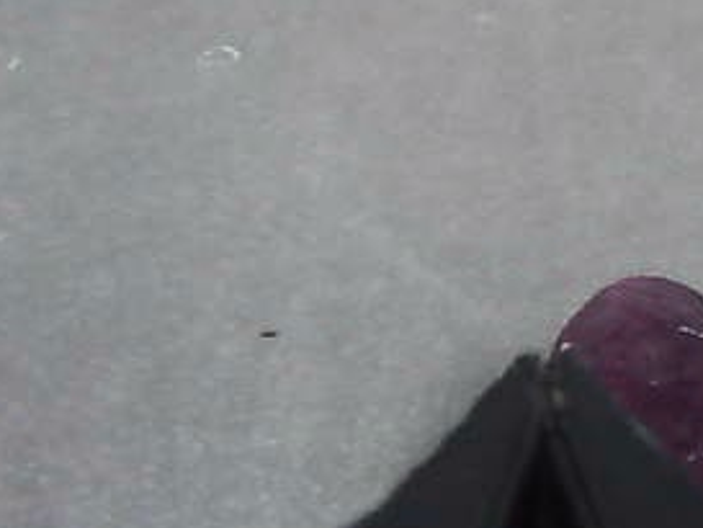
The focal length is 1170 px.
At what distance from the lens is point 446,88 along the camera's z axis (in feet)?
1.264

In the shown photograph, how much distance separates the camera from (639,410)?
0.214 meters

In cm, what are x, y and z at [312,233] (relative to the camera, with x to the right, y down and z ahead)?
(-1.1, -0.9, 33.8)

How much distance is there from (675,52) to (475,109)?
0.073 m

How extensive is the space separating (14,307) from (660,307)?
0.181 meters

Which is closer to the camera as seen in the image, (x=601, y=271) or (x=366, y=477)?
(x=366, y=477)

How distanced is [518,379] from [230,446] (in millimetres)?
168

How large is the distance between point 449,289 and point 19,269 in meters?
0.122

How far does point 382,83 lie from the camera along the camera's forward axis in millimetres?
394

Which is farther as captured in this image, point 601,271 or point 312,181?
point 312,181

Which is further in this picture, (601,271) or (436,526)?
(601,271)

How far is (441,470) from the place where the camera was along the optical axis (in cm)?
10.3

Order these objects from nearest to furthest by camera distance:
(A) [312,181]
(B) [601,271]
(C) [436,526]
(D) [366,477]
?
(C) [436,526] < (D) [366,477] < (B) [601,271] < (A) [312,181]

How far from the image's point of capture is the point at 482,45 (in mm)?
404

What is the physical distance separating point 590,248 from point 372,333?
6.3 cm

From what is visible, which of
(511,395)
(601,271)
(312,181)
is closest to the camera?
(511,395)

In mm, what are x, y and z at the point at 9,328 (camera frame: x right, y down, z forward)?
(-88, 16, 327)

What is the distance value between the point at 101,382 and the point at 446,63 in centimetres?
16.3

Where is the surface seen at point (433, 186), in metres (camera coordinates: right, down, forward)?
(0.024, -0.023, 0.345)

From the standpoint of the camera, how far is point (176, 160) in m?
0.376

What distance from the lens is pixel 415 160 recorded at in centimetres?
35.7

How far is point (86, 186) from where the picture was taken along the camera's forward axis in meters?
0.372

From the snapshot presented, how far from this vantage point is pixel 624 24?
0.399m
